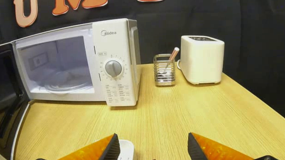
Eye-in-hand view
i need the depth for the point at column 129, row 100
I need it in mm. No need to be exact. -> 366
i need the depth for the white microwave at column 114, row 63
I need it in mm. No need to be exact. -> 313
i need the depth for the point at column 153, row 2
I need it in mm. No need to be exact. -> 625
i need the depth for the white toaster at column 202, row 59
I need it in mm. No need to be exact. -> 410
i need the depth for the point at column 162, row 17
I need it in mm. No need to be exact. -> 658
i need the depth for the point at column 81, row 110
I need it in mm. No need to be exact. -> 387
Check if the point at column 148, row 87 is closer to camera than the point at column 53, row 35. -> Nope.
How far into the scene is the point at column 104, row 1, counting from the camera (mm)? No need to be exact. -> 622
